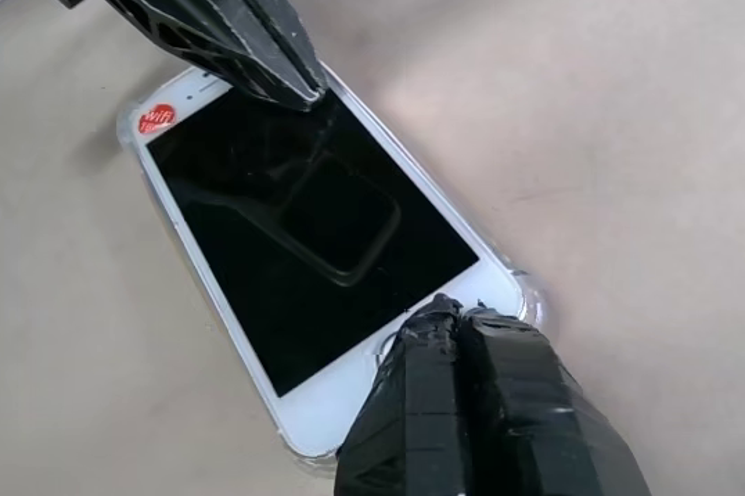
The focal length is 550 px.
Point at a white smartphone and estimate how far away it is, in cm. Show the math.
Pixel: (305, 301)
Edges: (206, 294), (418, 165)
Apparent size = √((418 - 206)² + (294 - 165)²) = 248 px
Real size ≈ 5.9 cm
Distance from the camera = focal length · real size / apparent size = 550 · 5.9 / 248 = 13.1 cm
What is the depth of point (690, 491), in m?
0.093
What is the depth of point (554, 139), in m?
0.127
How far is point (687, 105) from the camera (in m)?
0.121
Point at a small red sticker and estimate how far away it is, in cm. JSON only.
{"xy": [158, 118], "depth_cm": 15.7}
